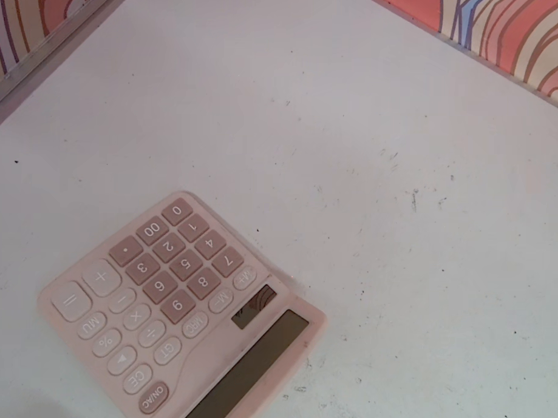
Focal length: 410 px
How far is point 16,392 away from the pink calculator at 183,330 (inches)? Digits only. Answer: 4
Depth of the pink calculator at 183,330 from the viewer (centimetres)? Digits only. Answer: 24
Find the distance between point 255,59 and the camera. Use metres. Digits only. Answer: 0.40
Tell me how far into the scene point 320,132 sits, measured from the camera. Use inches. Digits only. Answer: 15
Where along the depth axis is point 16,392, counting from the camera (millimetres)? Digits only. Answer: 227
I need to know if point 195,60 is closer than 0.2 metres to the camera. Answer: No.
